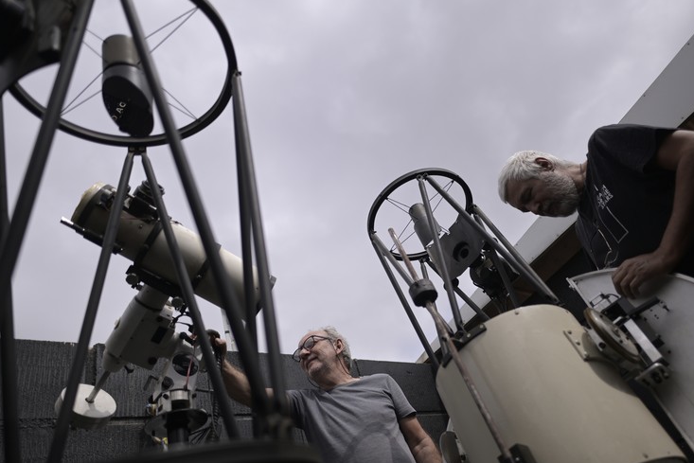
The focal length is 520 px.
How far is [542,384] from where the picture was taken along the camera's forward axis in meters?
1.09

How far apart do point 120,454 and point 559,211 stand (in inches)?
78.9

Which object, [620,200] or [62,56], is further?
[620,200]

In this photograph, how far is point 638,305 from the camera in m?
1.34

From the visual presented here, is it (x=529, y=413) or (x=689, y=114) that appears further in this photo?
(x=689, y=114)

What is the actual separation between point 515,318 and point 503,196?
0.84m

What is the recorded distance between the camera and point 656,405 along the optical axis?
7.98ft

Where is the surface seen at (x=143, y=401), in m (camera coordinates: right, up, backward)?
(-0.92, -0.77, -2.38)

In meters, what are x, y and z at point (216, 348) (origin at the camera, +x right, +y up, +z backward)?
(-0.45, -0.40, -1.79)

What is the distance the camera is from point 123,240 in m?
1.60

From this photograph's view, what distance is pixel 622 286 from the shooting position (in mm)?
1381

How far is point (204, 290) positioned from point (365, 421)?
0.81 meters

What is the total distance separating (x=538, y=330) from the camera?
1213 millimetres

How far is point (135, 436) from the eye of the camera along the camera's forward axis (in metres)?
2.29

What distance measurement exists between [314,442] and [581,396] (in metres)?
1.22

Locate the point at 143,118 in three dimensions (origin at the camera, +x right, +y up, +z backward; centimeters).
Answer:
(-46, 26, -119)

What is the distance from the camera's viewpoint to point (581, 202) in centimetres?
186

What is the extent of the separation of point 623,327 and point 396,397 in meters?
1.12

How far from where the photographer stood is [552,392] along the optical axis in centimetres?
107

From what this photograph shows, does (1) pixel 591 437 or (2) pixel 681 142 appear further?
(2) pixel 681 142

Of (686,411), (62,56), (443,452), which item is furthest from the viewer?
(443,452)

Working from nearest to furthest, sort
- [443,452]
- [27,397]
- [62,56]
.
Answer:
[62,56] → [443,452] → [27,397]

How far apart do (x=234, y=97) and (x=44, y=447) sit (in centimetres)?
180
